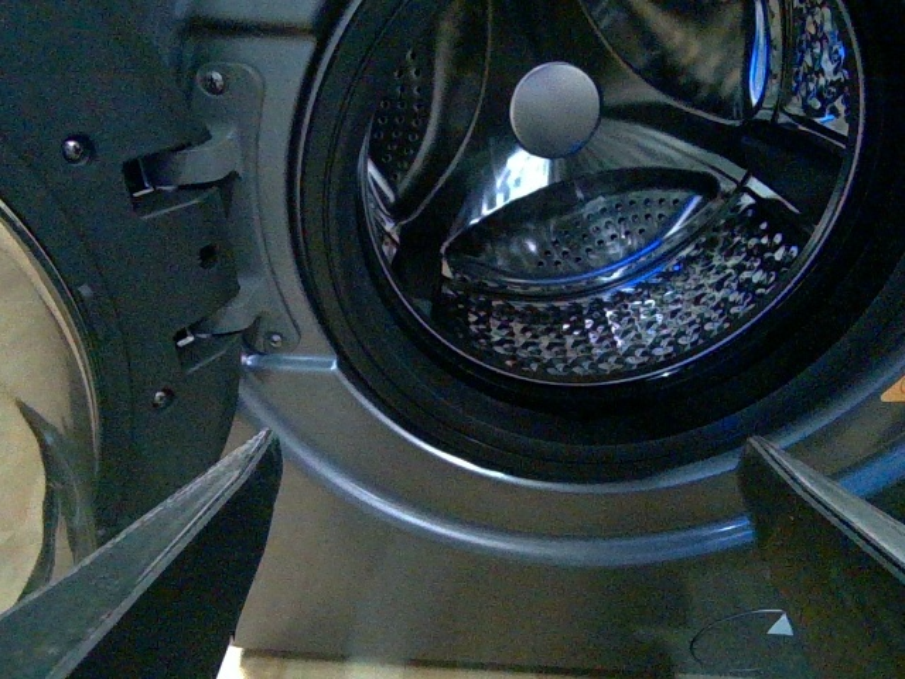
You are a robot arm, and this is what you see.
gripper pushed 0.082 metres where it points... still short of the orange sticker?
yes
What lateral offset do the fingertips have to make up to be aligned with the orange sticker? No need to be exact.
Maybe 0.26 metres to the right.
